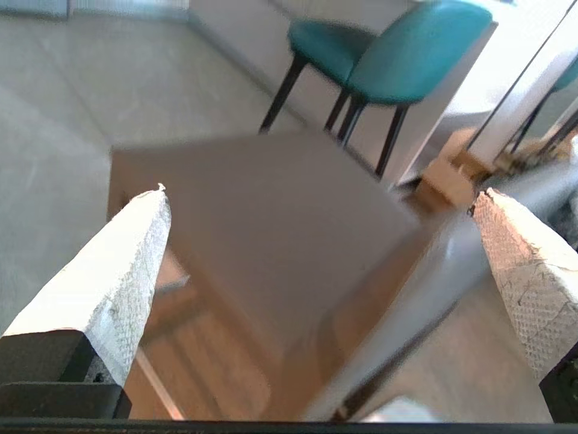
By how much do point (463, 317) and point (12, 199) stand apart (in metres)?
1.527

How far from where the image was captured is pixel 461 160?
6.469ft

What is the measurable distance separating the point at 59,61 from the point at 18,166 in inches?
30.36

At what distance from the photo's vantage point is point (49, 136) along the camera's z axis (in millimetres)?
1402

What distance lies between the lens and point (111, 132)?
1545 millimetres

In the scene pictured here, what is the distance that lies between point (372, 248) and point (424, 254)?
371mm

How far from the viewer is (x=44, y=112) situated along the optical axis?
1495mm

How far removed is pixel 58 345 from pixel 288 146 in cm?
63.6

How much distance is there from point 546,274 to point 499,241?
23 mm

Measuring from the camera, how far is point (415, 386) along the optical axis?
3.811ft

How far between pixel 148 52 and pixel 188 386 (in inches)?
74.21

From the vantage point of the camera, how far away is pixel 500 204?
122 millimetres

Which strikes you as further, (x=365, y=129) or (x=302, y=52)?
(x=365, y=129)

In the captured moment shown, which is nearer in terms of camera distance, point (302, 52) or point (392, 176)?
point (302, 52)

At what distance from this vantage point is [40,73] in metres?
1.660

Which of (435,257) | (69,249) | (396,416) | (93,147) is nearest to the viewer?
(435,257)

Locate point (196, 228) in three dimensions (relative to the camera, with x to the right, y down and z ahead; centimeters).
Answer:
(-11.8, 1.5, 50.5)

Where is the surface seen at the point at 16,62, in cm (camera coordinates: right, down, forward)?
(-114.9, -64.9, 166.0)

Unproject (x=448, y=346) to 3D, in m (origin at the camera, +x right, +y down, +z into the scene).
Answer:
(0.530, 0.432, 1.304)

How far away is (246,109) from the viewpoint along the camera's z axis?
6.850 feet

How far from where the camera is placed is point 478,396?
1.220 meters

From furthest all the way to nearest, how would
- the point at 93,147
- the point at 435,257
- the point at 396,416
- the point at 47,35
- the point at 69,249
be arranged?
the point at 47,35 → the point at 93,147 → the point at 69,249 → the point at 396,416 → the point at 435,257

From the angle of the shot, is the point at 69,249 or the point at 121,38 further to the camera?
the point at 121,38
